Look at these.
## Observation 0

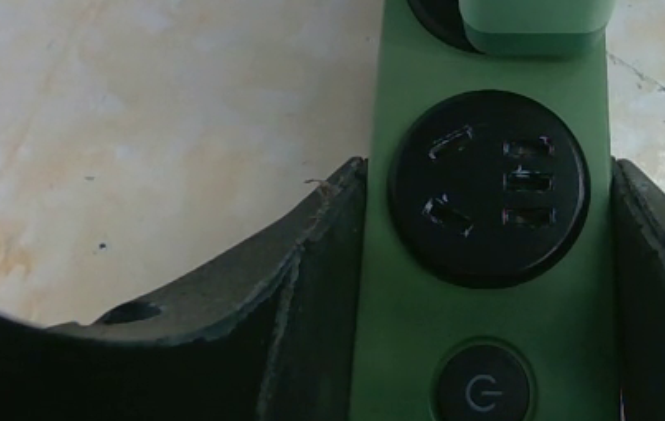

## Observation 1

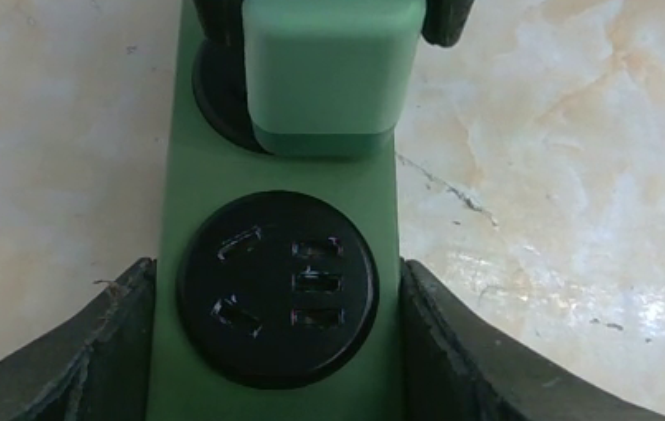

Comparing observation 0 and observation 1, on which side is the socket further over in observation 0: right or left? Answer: Right
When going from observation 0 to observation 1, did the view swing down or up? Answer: Up
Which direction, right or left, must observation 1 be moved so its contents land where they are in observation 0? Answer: Right
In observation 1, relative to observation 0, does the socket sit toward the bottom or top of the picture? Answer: Bottom
